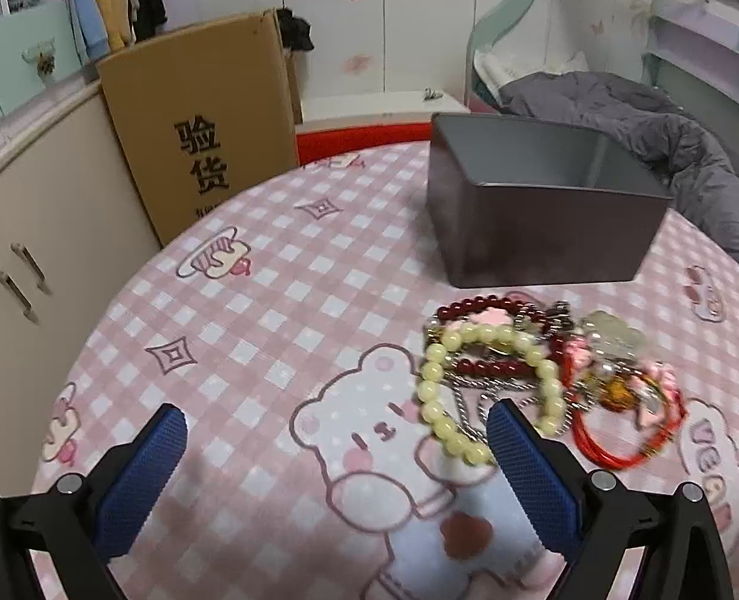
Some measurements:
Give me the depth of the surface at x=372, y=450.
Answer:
approximately 14.5cm
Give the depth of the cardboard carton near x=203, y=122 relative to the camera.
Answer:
approximately 75.0cm
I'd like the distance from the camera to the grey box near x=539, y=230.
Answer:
approximately 17.6cm
